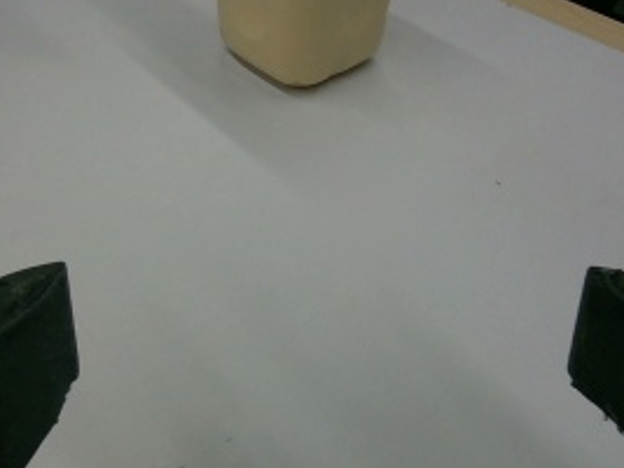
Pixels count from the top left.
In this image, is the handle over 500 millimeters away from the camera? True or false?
I'd need a view that shows the handle, and this one doesn't.
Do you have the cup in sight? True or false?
true
